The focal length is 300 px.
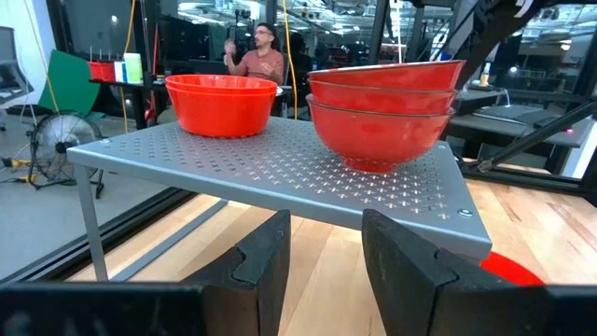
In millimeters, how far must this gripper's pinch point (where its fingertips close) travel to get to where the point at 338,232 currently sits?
339

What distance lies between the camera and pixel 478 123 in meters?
1.090

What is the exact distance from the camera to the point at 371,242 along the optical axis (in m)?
0.094

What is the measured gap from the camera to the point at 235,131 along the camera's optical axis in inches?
12.85

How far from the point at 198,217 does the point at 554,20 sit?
378.5 cm

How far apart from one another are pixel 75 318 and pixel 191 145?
0.897 feet

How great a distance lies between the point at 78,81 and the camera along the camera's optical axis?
10.775ft

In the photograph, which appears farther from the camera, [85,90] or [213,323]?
[85,90]

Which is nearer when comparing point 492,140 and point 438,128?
point 438,128

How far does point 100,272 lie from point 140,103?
289.4 cm

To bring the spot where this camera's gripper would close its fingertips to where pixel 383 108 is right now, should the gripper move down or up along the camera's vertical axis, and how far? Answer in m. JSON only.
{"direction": "up", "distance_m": 0.060}

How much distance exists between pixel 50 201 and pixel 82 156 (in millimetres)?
2722

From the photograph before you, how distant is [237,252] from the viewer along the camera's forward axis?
7.1 cm

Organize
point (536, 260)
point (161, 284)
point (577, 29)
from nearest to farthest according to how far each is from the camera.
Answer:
point (161, 284)
point (536, 260)
point (577, 29)

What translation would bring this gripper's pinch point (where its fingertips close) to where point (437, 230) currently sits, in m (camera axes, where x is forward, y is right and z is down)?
(0.063, 0.068, 0.016)

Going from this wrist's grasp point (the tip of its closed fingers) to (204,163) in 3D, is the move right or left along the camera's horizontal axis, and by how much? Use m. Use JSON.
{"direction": "left", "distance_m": 0.090}

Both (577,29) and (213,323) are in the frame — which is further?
(577,29)

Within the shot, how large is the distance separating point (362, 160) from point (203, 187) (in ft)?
0.406

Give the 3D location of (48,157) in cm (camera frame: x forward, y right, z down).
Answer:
(250.1, -211.7, -10.6)

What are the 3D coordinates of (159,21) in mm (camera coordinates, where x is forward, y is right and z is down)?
(3159, -1503, -1574)

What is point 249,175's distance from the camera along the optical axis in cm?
23.3

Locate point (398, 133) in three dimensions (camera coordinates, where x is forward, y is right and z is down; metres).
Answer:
(0.211, 0.068, -0.026)

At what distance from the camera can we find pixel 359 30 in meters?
3.248

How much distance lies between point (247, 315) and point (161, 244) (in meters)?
0.387

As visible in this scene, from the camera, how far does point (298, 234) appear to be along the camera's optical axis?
431mm

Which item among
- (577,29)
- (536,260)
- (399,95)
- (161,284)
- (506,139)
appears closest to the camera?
(161,284)

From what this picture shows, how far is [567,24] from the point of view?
2.798 metres
